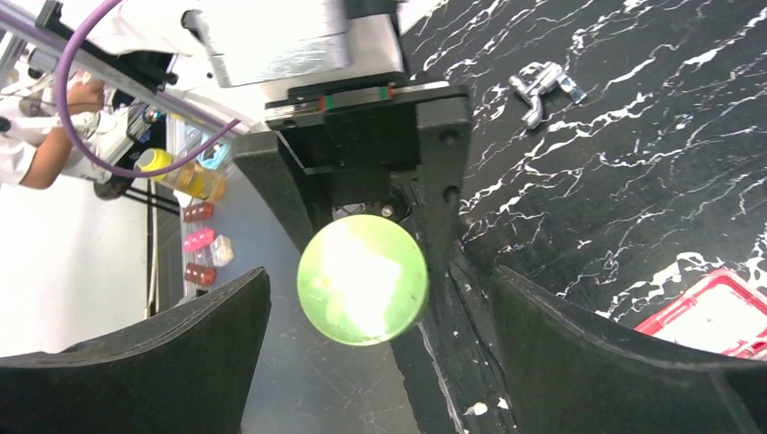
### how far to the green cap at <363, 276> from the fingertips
7mm.

